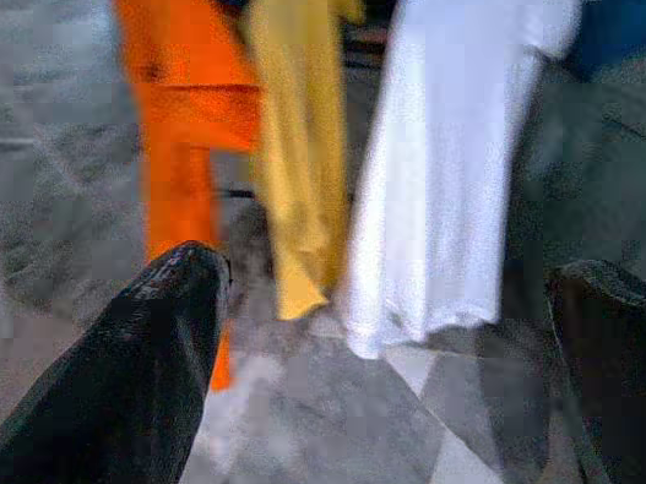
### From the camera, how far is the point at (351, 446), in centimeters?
roughly 78.1 cm

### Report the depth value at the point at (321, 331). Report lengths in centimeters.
roughly 92.8 cm

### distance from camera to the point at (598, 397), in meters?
roughly 0.078 m

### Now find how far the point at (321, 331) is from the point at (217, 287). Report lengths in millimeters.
roughly 851 mm

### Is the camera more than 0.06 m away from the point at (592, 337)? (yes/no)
yes

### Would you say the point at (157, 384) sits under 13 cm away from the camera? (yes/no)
yes

